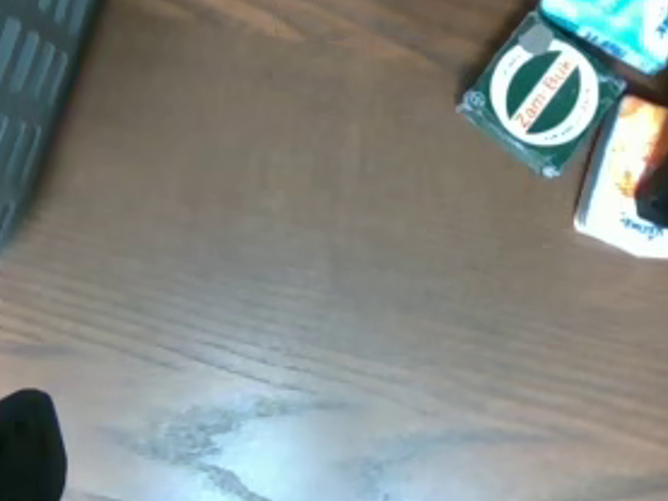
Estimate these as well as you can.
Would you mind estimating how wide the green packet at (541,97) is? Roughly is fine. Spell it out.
Six centimetres.
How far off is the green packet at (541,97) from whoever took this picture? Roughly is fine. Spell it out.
Forty centimetres.
